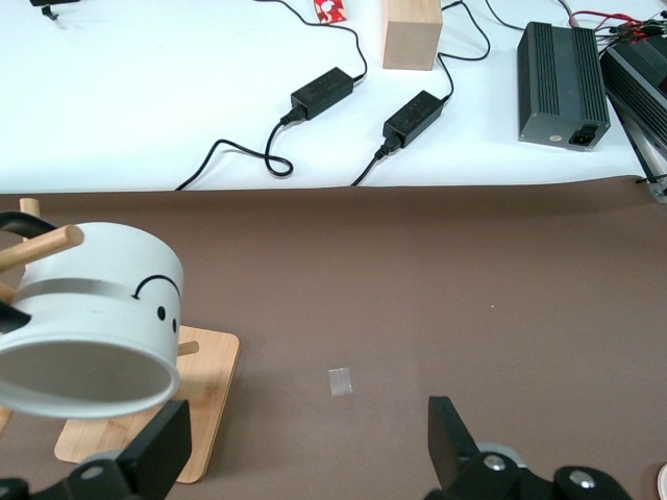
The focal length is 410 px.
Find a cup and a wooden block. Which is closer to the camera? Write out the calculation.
Cup: pixel (98, 322), depth ≈ 19.6 cm
Wooden block: pixel (411, 21), depth ≈ 67.1 cm
Compare the depths: 19.6 < 67.1
Answer: cup
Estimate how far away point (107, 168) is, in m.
0.623
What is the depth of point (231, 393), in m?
0.461
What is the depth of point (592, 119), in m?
0.614
